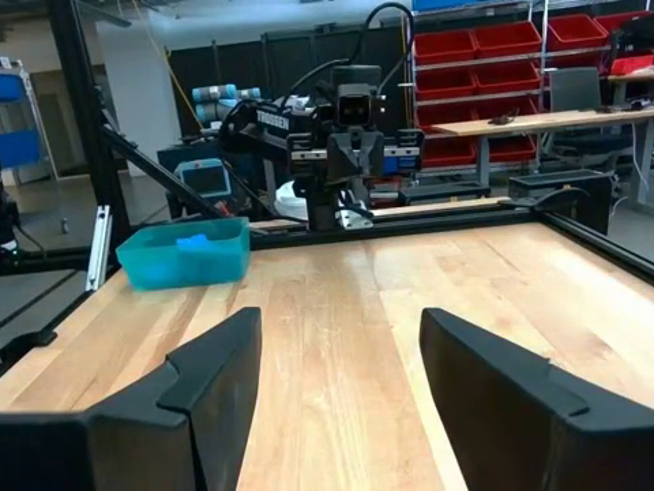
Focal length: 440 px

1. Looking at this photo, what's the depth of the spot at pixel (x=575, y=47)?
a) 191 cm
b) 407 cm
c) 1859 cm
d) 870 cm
b
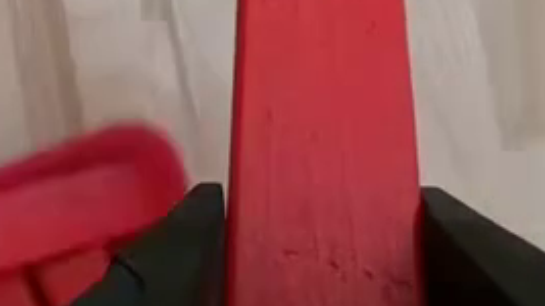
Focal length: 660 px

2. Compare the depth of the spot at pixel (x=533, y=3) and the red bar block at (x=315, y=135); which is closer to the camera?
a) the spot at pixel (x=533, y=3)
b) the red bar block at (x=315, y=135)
b
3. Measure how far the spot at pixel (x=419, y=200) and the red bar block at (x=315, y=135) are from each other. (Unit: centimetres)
2 cm
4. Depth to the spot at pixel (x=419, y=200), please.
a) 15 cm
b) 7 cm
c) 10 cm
c
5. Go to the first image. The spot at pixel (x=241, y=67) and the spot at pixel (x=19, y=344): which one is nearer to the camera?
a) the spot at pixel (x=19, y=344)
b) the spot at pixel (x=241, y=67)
a
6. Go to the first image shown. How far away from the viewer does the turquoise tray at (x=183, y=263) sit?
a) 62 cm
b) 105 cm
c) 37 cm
a
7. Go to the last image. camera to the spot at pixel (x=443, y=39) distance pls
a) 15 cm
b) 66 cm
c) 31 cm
c
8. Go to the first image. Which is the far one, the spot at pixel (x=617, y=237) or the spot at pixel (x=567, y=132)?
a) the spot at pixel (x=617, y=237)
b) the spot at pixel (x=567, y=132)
b
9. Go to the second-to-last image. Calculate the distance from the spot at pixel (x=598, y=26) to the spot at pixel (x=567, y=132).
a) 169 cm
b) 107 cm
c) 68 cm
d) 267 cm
b
